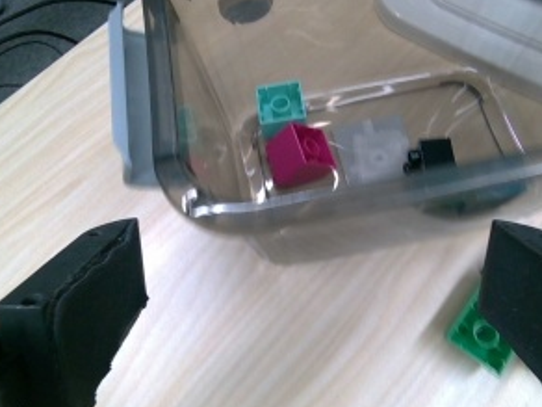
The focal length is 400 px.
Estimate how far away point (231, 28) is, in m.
0.346
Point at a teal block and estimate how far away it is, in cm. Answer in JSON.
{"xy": [281, 97], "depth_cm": 27.8}
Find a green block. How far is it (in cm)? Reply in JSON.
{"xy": [472, 335], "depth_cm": 22.2}
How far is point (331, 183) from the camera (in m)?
0.279
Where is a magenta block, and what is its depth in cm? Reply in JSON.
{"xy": [301, 162], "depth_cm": 26.0}
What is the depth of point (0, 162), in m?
0.317
